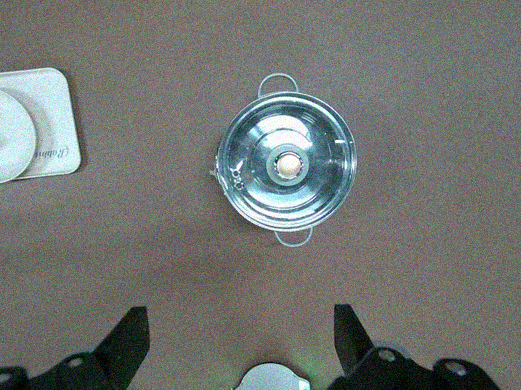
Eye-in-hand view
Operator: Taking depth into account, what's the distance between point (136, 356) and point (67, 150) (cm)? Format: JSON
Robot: {"estimate_cm": 67.2}
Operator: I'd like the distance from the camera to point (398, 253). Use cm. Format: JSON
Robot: {"estimate_cm": 69.7}
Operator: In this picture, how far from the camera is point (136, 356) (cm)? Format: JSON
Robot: {"estimate_cm": 13.4}
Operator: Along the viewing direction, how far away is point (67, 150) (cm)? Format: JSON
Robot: {"estimate_cm": 67.3}
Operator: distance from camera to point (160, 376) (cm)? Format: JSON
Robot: {"estimate_cm": 74.6}
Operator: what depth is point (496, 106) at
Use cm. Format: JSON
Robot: {"estimate_cm": 65.1}
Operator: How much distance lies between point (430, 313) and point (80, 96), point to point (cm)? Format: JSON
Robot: {"estimate_cm": 91.0}
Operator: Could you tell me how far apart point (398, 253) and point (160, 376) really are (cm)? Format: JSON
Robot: {"estimate_cm": 62.7}
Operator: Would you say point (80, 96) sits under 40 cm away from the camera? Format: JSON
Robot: {"estimate": false}
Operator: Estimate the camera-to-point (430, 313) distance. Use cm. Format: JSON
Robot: {"estimate_cm": 71.6}
